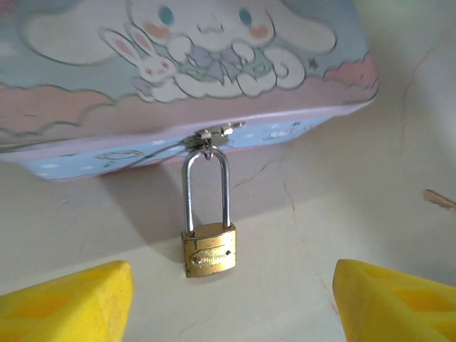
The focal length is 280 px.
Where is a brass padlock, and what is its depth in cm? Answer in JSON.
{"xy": [209, 244], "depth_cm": 15.0}
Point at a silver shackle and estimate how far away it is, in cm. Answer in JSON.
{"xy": [208, 151], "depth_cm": 13.7}
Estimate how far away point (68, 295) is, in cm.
7.0
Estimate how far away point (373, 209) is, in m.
0.22
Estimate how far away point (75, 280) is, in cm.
7.6
